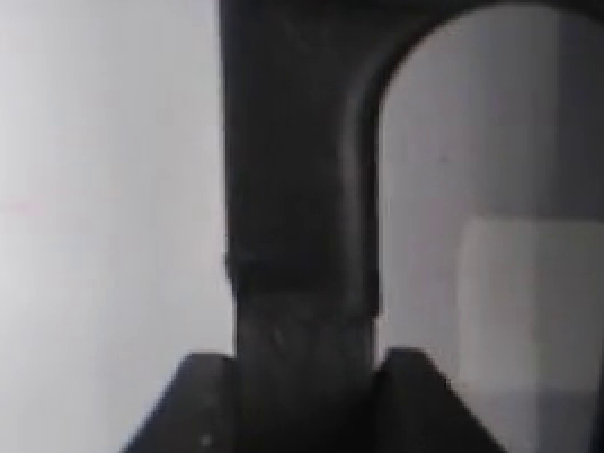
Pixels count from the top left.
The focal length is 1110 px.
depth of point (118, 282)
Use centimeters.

Roughly 15.8 cm from the viewpoint.

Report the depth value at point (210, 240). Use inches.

The camera is 6.1 in from point (210, 240).

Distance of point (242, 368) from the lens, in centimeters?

Around 10.6 cm.

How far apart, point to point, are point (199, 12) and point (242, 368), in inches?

My estimate is 2.3 in.

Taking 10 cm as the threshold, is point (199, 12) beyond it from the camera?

yes

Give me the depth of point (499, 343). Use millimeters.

It's about 152 mm away.

